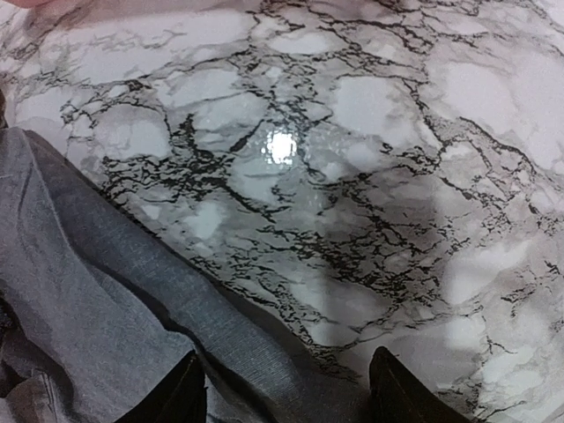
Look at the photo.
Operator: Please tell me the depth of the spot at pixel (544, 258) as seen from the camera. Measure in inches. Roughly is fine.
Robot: About 3 inches
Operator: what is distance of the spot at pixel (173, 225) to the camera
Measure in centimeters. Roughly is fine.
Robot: About 11 centimeters
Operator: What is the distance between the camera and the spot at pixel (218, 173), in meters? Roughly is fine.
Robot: About 0.10 meters
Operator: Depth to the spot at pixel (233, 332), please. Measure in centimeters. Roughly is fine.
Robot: About 10 centimeters
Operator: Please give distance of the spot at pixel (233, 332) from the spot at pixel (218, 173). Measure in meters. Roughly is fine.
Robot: About 0.06 meters
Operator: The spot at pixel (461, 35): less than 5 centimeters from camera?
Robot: No
